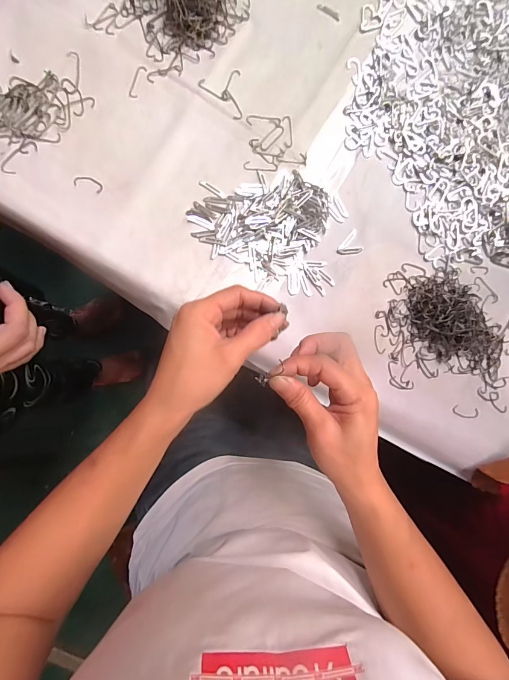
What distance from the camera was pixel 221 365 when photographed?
24.0 cm

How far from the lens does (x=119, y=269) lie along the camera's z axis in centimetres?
40.1

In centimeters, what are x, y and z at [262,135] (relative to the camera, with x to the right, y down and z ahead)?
(1.0, -26.0, 43.1)

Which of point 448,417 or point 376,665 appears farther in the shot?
point 448,417

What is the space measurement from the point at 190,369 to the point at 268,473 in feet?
0.764

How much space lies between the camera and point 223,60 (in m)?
0.432

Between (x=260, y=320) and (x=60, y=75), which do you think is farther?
(x=60, y=75)

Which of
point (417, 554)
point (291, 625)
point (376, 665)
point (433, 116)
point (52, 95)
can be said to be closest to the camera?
point (376, 665)

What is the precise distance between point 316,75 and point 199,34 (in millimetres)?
156

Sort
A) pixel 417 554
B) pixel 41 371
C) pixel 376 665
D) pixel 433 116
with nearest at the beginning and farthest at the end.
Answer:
pixel 376 665 < pixel 417 554 < pixel 433 116 < pixel 41 371

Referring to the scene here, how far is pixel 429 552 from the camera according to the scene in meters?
0.272

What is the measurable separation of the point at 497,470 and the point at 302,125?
490 millimetres

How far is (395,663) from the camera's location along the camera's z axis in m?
0.183

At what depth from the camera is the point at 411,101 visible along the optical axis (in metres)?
0.457

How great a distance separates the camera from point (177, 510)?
0.408 metres

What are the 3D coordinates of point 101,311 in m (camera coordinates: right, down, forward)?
(-0.472, -0.087, 1.042)

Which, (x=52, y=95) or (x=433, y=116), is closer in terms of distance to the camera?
(x=52, y=95)

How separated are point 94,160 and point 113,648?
45.5 centimetres

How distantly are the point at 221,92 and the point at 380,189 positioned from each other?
0.238 m

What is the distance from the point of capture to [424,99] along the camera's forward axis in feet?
1.509

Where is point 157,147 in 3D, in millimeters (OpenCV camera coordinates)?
(-119, -235, 414)

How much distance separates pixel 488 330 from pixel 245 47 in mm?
487

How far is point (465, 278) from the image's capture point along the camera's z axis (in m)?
0.451
